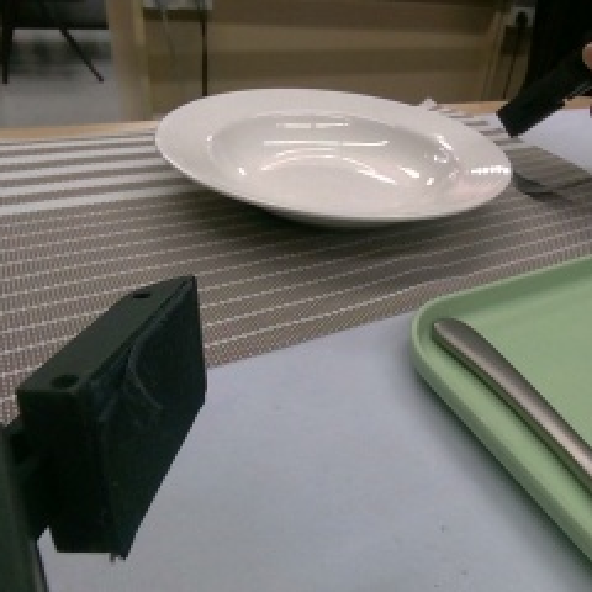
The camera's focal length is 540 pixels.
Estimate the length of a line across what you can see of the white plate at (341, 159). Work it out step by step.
Actual size ≈ 19.7 cm
Edge pixels: (158, 146), (510, 171)
Size in the image = √((510 − 158)² + (171 − 146)²) = 353 px
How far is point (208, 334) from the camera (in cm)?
21.9
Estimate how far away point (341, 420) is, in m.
0.191
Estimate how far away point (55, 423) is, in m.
0.061
